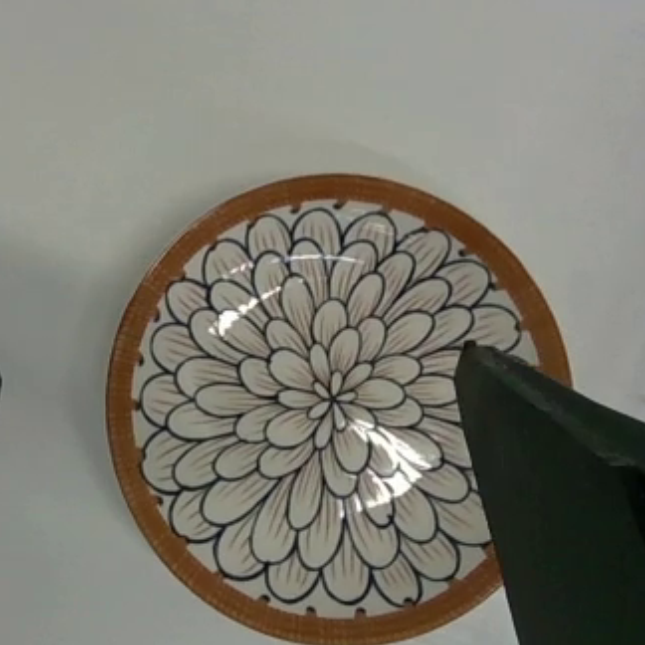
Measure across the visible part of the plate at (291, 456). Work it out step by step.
Physical size ≈ 20.5 cm
Edges: (251, 625), (401, 186)
Size in the image = √((401 - 251)² + (625 - 186)²) = 464 px
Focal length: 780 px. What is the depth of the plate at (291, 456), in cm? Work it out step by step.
Distance from the camera = focal length · physical size / size in the image = 780 · 20.5 / 464 = 34.5 cm
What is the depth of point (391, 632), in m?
0.327
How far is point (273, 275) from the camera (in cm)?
36.9
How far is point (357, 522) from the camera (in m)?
0.350
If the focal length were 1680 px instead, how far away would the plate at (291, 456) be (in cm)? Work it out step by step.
Distance from the camera = focal length · physical size / size in the image = 1680 · 20.5 / 464 = 74.2 cm
